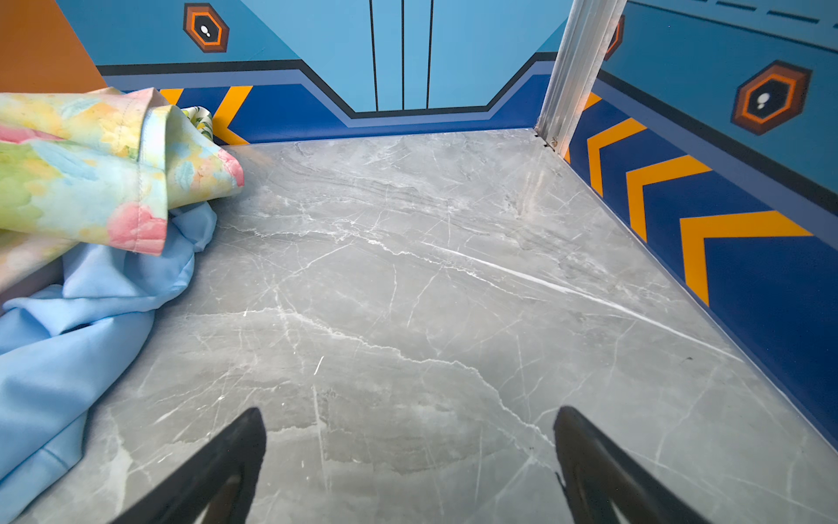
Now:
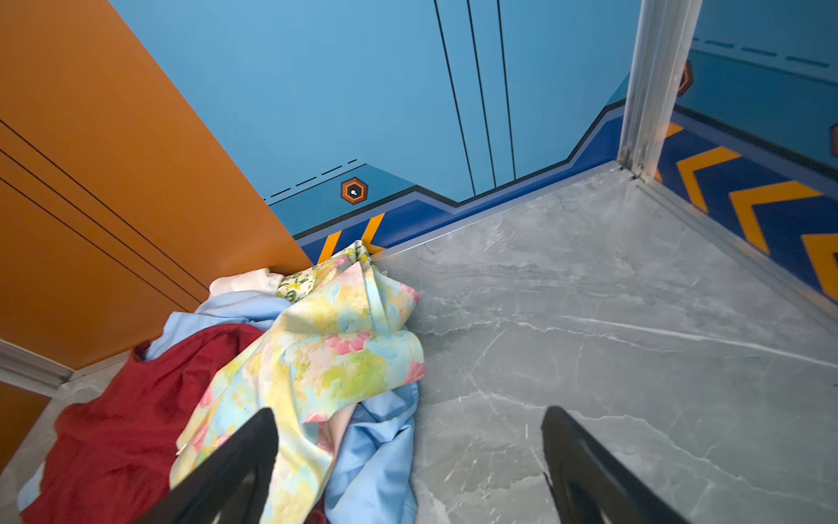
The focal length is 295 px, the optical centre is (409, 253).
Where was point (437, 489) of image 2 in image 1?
[134, 433]
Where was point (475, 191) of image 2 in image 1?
[378, 106]
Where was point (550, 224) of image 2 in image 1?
[447, 157]
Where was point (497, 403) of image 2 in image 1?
[295, 325]
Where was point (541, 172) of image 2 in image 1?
[457, 111]
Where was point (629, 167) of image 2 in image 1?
[544, 136]
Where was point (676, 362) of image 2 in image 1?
[533, 310]
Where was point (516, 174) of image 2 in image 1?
[429, 103]
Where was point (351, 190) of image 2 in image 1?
[201, 25]
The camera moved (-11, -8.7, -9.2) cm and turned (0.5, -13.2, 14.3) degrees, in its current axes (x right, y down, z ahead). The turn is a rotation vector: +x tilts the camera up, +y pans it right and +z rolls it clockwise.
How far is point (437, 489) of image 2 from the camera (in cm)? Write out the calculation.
Same point in image 1: (134, 433)
Lens distortion: small, but non-square pixels can throw off triangulation
Depth by eye ≈ 28.2 cm
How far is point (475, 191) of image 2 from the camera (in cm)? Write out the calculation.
Same point in image 1: (378, 106)
Lens distortion: small, but non-square pixels can throw off triangulation
Depth by eye ≈ 51.3 cm
